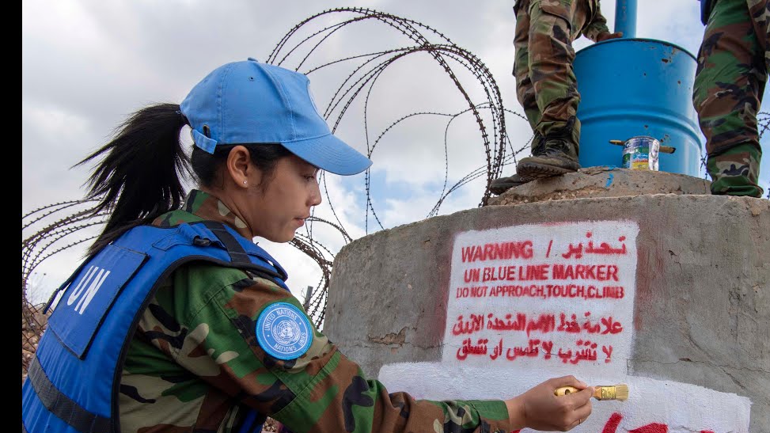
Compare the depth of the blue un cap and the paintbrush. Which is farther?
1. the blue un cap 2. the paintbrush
2
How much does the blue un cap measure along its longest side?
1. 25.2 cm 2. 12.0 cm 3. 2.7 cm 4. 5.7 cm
1
